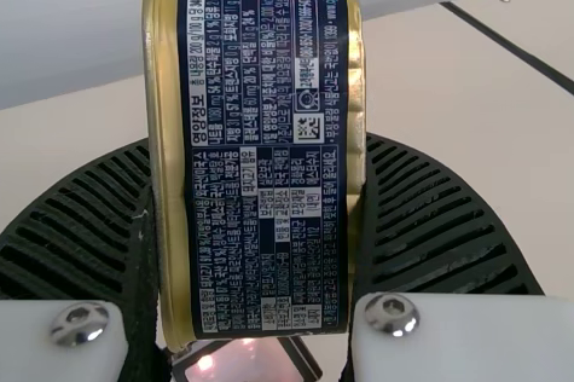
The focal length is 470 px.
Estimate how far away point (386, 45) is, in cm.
45.1
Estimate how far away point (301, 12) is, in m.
0.10
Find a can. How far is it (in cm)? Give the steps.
Location: (256, 63)
Opposite edges: (151, 162), (363, 150)
Span in pixels = √((363 - 151)² + (162 - 150)²) = 212 px
Real span ≈ 4.7 cm
Depth = focal length × real span / span in pixels = 470 × 4.7 / 212 = 10.4 cm
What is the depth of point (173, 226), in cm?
10.4
